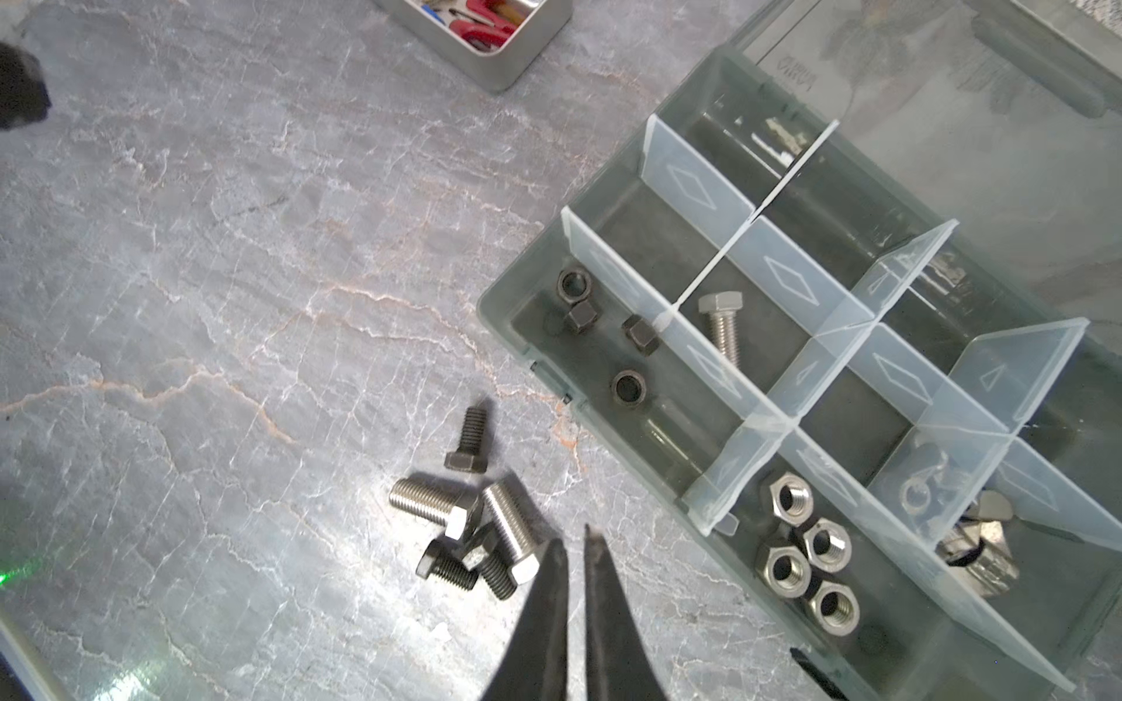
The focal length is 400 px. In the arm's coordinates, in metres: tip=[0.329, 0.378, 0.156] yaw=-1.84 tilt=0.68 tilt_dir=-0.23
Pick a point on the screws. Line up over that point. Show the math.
Screws: pixel (459, 521)
Where the gripper would land: (580, 487)
Error right in the picture ≈ -0.063 m
Error up in the picture ≈ -0.014 m
Picture right, in the arm's axes = (cos(yaw), sin(yaw)) = (cos(-1.84), sin(-1.84)) = (-0.266, -0.964)
Picture up, in the arm's axes = (-sin(yaw), cos(yaw)) = (0.964, -0.266)
Move = error right * picture right + error up * picture up = -0.063 * (-0.266, -0.964) + (-0.014) * (0.964, -0.266) = (0.003, 0.064) m
Target = tip + move = (0.329, 0.378) + (0.003, 0.064) = (0.332, 0.442) m
Distance to move = sqrt(0.003^2 + 0.064^2) = 0.064 m
Lined up to begin with (within 0.02 m)? 0.064 >= 0.02, so no
